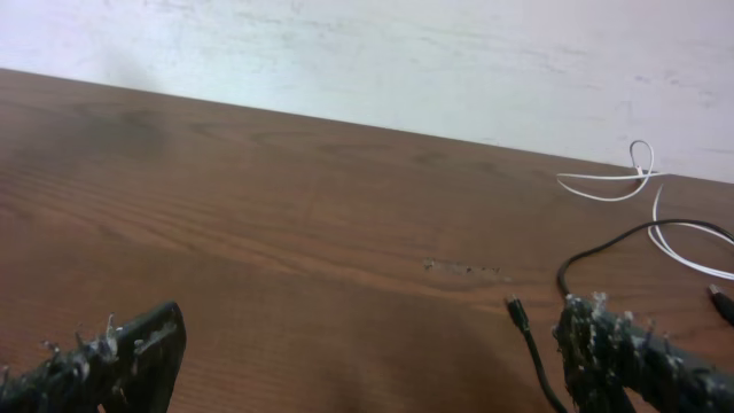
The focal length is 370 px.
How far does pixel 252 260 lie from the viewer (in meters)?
0.33

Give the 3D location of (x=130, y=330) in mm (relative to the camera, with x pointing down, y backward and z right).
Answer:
(27, -78, -49)

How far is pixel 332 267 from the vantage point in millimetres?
335

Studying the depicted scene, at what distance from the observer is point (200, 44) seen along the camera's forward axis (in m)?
0.58

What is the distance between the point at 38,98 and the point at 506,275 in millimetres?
722

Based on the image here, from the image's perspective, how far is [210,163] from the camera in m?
0.47

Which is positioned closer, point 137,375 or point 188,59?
point 137,375

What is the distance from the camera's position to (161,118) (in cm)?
55.7

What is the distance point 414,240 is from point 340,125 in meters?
0.29

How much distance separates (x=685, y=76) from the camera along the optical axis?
50.1 centimetres

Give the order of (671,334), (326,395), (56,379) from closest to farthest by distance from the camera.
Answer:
1. (56,379)
2. (326,395)
3. (671,334)

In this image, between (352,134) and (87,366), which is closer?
(87,366)

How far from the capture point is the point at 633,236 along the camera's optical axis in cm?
41.7

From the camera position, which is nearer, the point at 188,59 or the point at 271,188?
the point at 271,188

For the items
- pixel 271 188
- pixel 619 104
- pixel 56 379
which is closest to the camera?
pixel 56 379

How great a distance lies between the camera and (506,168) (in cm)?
52.8

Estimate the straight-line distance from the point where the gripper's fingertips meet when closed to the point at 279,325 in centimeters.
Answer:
20.4

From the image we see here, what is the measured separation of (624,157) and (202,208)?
0.61 m

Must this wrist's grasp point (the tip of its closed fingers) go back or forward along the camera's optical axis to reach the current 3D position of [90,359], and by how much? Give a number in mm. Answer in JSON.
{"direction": "back", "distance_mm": 28}

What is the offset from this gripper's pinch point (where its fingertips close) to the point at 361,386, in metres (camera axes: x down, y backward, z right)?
(0.086, -0.152, -0.001)

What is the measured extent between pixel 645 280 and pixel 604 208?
0.13 metres

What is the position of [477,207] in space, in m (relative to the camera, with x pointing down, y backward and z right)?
(0.003, -0.439, 0.134)

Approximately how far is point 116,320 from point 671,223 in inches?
23.10

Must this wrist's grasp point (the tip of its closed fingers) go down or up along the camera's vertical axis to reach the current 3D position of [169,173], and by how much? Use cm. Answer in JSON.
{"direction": "up", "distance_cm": 7.1}

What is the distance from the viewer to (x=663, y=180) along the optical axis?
21.36 inches

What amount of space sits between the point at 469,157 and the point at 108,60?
2.030 feet

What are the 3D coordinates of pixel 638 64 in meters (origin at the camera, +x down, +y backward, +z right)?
(-0.191, -0.502, 0.375)
